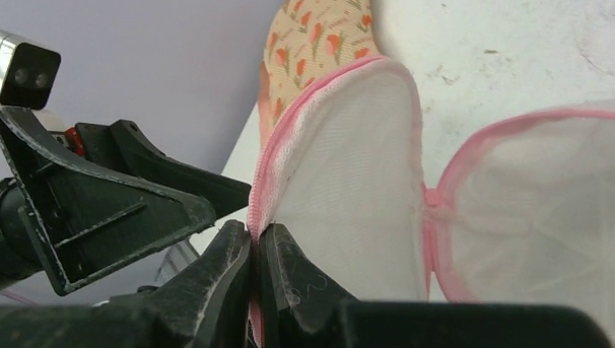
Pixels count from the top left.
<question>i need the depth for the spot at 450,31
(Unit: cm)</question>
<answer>It's roughly 44.8 cm from the lens.</answer>
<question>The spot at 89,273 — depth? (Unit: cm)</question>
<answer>Maybe 21.2 cm.</answer>
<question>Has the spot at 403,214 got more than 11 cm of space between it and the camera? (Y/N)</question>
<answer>Y.</answer>
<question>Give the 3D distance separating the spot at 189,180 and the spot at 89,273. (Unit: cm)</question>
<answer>Close to 10.9 cm.</answer>
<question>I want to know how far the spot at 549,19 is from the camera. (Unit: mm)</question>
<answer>Somewhere near 369 mm.</answer>
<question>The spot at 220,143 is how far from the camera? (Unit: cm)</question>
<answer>Roughly 75.3 cm.</answer>
